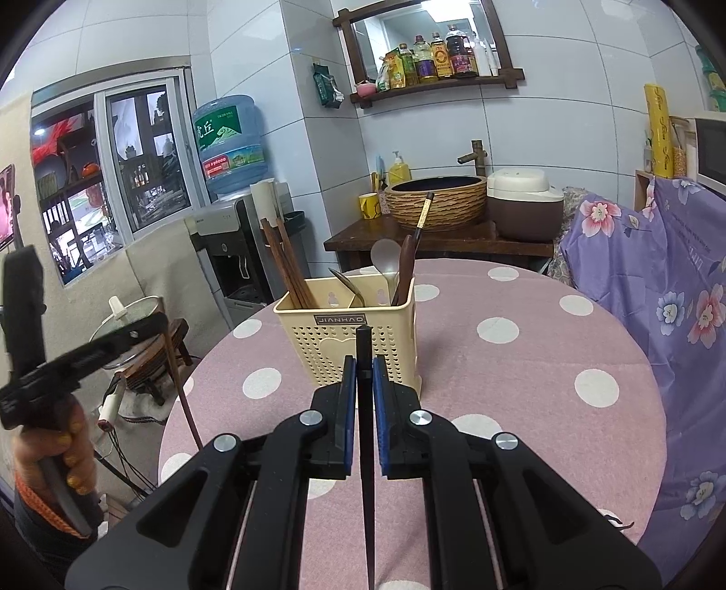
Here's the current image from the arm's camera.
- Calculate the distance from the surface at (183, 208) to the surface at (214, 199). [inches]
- 6.4 inches
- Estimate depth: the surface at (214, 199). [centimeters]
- 111.7 centimeters
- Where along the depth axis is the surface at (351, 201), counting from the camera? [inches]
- 46.5 inches
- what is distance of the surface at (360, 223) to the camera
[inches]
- 46.1 inches
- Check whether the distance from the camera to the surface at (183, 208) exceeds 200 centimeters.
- No
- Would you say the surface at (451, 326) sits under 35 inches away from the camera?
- Yes
